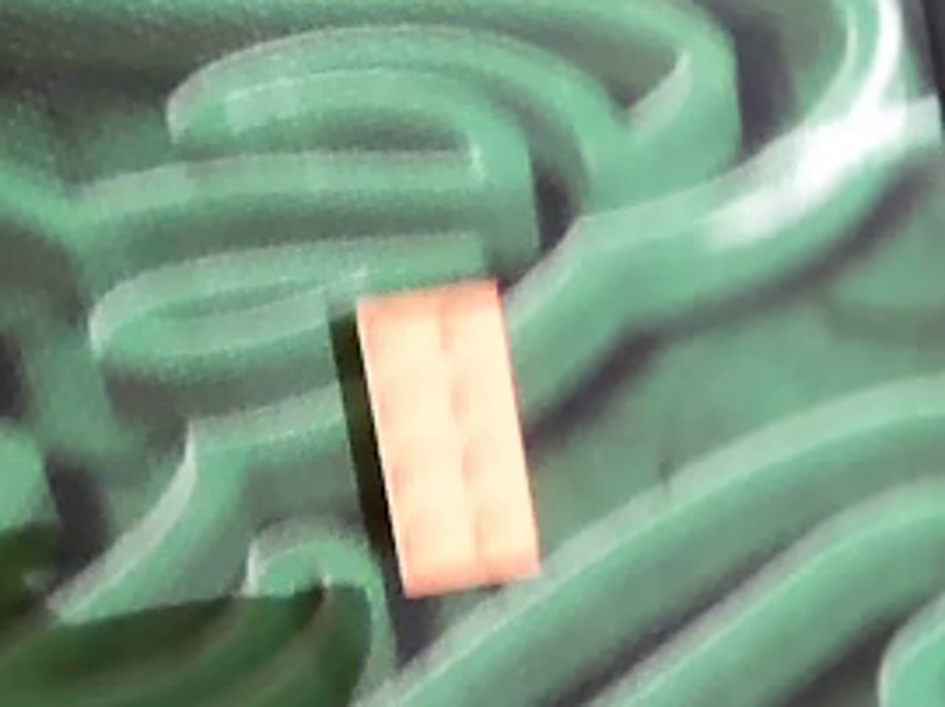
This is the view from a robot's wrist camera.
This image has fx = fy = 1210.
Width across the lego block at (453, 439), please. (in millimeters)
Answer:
16 millimeters
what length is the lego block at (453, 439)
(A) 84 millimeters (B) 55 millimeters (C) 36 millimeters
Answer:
C
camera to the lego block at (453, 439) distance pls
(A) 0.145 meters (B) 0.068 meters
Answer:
A
